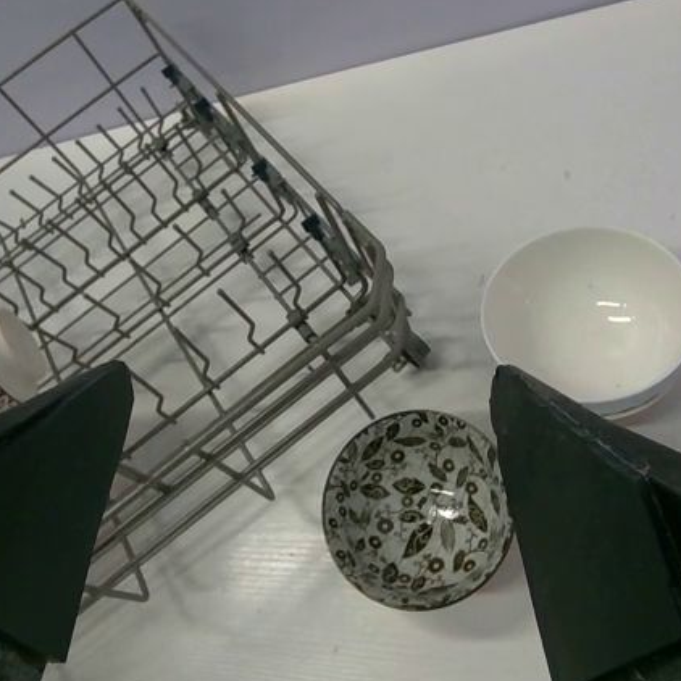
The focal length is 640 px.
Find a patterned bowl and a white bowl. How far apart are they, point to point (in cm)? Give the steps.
Patterned bowl: at (418, 528), depth ≈ 41.5 cm
White bowl: at (591, 310), depth ≈ 40.5 cm
Offset across the image ≈ 17.9 cm
Depth offset = 41.5 - 40.5 = 1.0 cm
Straight-line distance = √(offset across the image² + depth offset²) = √(17.9² + 1.0²) = 17.9 cm
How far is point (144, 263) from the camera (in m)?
0.617
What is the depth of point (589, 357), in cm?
40.1
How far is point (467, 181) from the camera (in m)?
0.556
